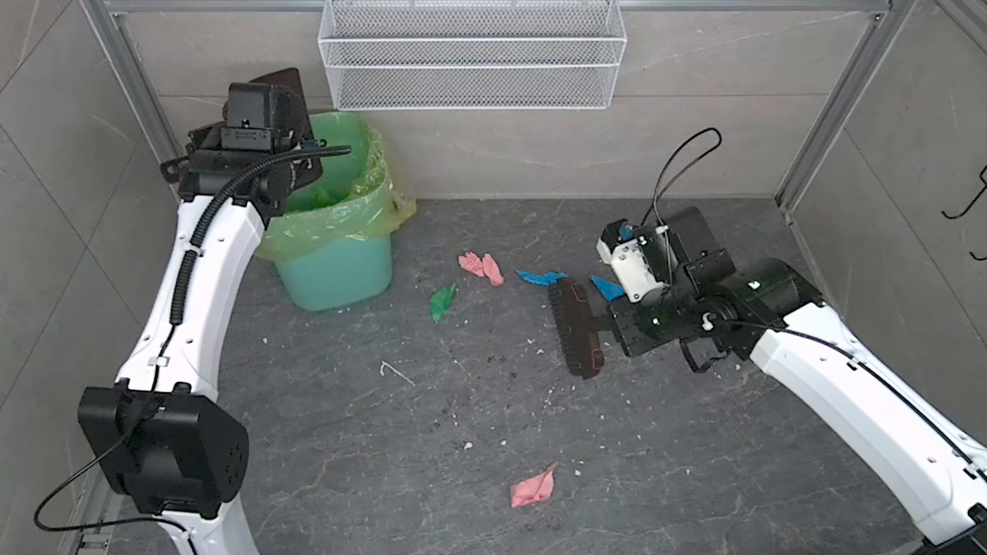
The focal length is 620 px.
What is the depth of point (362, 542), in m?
0.835
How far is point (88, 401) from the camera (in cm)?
46.2
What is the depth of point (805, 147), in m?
1.168
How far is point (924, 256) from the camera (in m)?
0.932
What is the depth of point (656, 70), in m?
1.047
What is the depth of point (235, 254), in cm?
54.5
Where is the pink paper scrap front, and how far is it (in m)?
(538, 486), 0.875 m
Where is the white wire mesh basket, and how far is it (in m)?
(373, 62), 0.955 m
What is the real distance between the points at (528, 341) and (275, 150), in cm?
55.5
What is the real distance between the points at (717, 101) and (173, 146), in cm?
98.2
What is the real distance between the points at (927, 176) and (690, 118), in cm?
36.3
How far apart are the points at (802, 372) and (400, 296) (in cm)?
70.4
